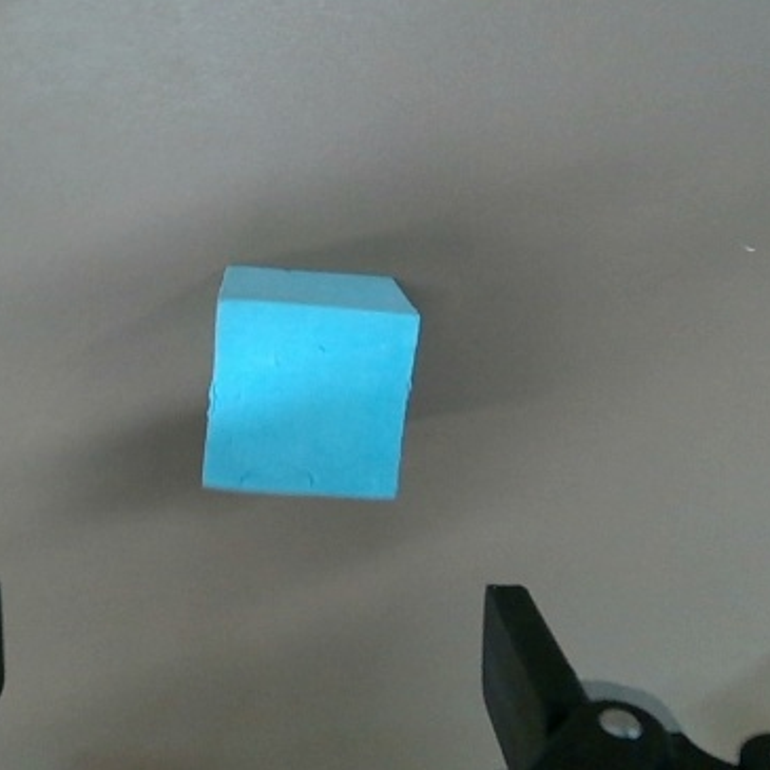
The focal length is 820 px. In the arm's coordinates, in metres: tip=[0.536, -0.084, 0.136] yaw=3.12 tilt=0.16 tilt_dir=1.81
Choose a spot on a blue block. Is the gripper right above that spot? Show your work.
Blue block: at (317, 347)
Where the gripper would land: (251, 432)
Offset right in the picture ≈ 0.020 m
Offset up in the picture ≈ 0.025 m
Picture right, in the arm's axes = (cos(yaw), sin(yaw)) = (cos(3.12), sin(3.12)) = (-1.000, 0.022)
Picture up, in the arm's axes = (-sin(yaw), cos(yaw)) = (-0.022, -1.000)
Move = offset right * picture right + offset up * picture up = 0.020 * (-1.000, 0.022) + 0.025 * (-0.022, -1.000) = (-0.021, -0.025) m
Goal = tip + move = (0.536, -0.084) + (-0.021, -0.025) = (0.515, -0.109) m
Length of the move = sqrt((-0.021)^2 + (-0.025)^2) = 0.033 m
Lined up (within 0.02 m)? 0.033 >= 0.02, so no
